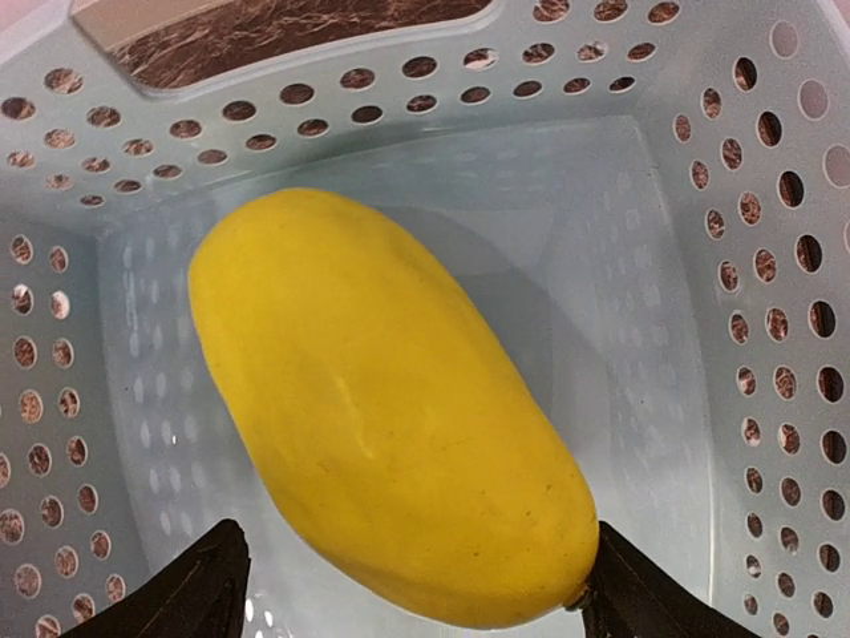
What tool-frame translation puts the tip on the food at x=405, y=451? Left: 0.1 cm; up: 3.6 cm; back: 0.5 cm.
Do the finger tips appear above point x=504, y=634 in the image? Yes.
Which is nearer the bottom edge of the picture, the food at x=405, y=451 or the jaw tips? The jaw tips.
